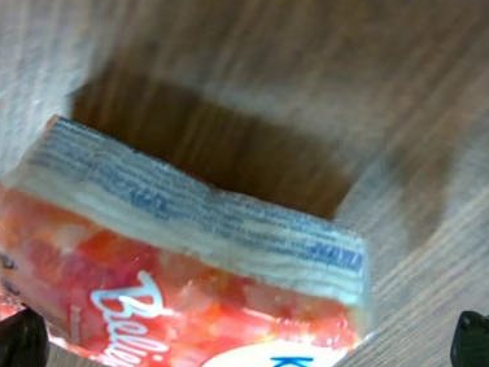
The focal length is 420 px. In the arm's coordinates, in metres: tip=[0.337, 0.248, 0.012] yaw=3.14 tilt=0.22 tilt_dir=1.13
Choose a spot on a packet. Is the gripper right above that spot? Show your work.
Packet: pixel (192, 284)
Going straight down, the gripper lands at: (249, 329)
Error right in the image ≈ -0.009 m
Error up in the image ≈ 0.025 m
Image right, in the arm's axes = (cos(yaw), sin(yaw)) = (cos(3.14), sin(3.14)) = (-1.000, 0.002)
Image up, in the arm's axes = (-sin(yaw), cos(yaw)) = (-0.002, -1.000)
Move = error right × image right + error up × image up = -0.009 × (-1.000, 0.002) + 0.025 × (-0.002, -1.000) = (0.009, -0.025) m
New position = tip + move = (0.337, 0.248) + (0.009, -0.025) = (0.346, 0.223) m
Distance to move = √(0.009² + (-0.025)²) = 0.027 m
Lined up (within 0.02 m)? 0.027 ≥ 0.02, so no
